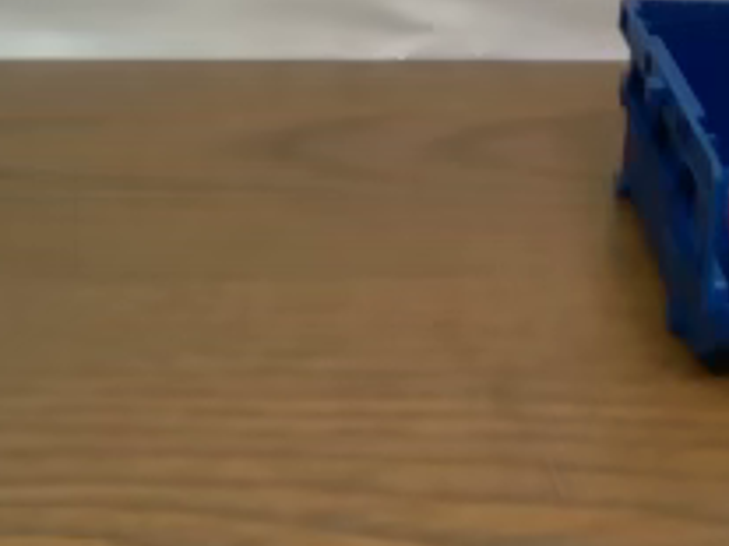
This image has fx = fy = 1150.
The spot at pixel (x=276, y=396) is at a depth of 0.387 m.
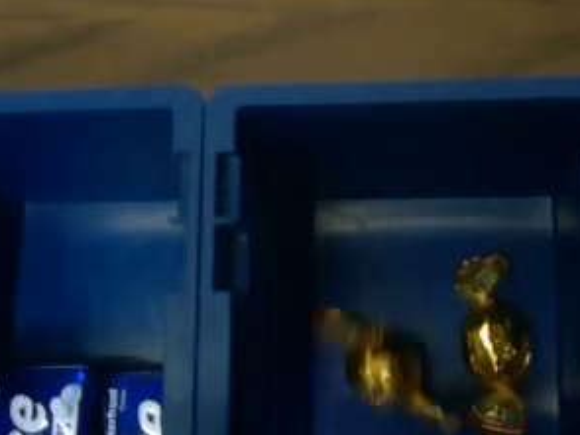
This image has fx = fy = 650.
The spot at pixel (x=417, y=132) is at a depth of 0.158 m.
